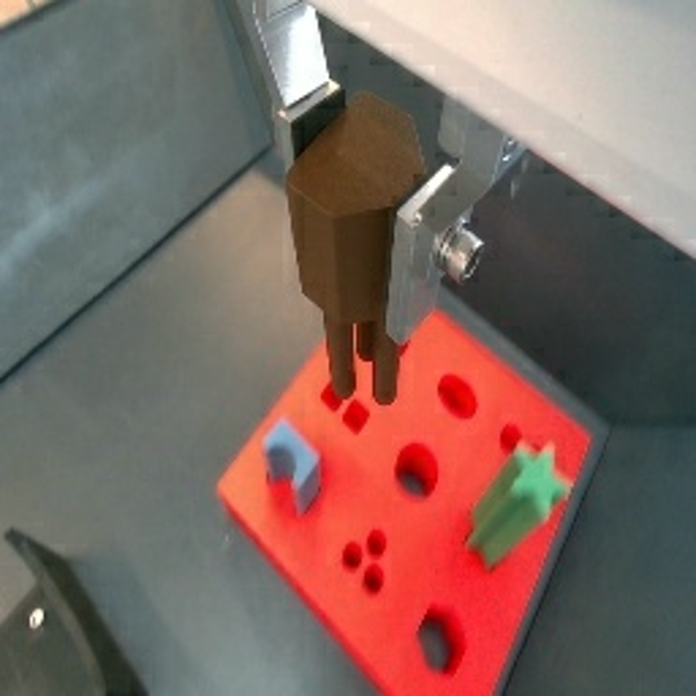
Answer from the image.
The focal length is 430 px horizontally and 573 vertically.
**Question:** The spot at pixel (615, 164) and the spot at pixel (47, 390): which one is nearer to the camera?
**Answer:** The spot at pixel (615, 164)

**Question:** What is the depth value of the spot at pixel (327, 610)?
**Answer:** Around 309 mm

**Question:** what's the real distance the spot at pixel (327, 610) to the spot at pixel (47, 390)
**Answer:** Around 334 mm

**Question:** For the log: distance between the spot at pixel (615, 164) and the spot at pixel (123, 104)?
**Answer:** Around 545 mm

**Question:** How far away from the viewer does the spot at pixel (523, 292) sit?
**Answer:** Around 423 mm

**Question:** What is the depth value of the spot at pixel (123, 104)?
**Answer:** Around 484 mm

**Question:** So is the spot at pixel (523, 534) further from the camera than 400 mm, would you say?
**Answer:** No

